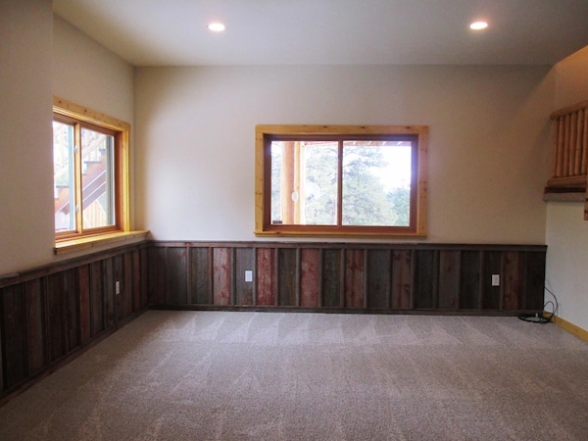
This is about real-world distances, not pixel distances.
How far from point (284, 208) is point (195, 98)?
1650mm

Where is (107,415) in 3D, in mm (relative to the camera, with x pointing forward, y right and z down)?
(2452, -1127, 1175)

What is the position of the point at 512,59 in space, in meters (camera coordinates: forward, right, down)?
(4.45, 2.35, -1.73)

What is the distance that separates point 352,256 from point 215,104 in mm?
2384

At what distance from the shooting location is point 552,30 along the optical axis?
12.0 ft

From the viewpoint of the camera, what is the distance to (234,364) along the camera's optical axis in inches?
128

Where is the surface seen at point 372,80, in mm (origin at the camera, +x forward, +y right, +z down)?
(4704, 899, -1591)

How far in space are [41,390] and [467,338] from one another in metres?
3.57

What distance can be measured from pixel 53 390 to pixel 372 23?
376cm

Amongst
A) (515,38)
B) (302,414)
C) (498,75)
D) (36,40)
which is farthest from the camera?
(498,75)

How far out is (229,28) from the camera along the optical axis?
370 cm

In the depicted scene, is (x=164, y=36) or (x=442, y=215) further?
(x=442, y=215)

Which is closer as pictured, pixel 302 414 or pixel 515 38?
pixel 302 414

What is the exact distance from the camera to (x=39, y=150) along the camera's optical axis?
3022 mm

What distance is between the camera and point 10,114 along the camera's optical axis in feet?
8.96

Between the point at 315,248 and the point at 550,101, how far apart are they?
313 cm

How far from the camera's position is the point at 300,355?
11.3 feet

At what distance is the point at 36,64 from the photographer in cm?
298

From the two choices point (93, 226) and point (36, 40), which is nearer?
point (36, 40)

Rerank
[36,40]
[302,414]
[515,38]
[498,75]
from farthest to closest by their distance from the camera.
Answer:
[498,75] → [515,38] → [36,40] → [302,414]

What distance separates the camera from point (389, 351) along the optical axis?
11.7 ft

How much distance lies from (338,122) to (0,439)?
13.2ft

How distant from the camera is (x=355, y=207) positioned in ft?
16.0
